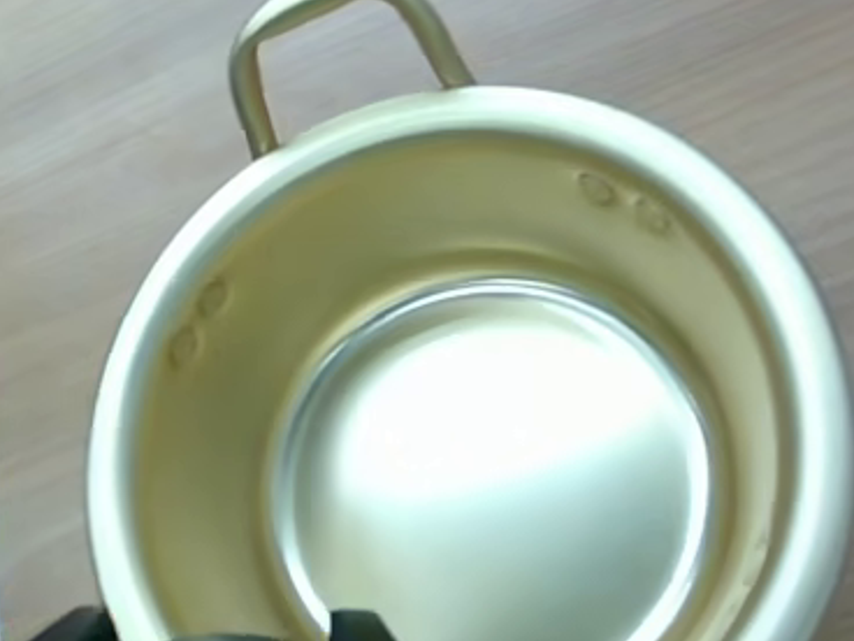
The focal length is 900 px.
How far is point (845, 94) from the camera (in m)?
0.242
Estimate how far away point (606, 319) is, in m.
0.235
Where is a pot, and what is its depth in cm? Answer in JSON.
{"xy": [483, 372], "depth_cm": 24.8}
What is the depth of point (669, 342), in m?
0.223
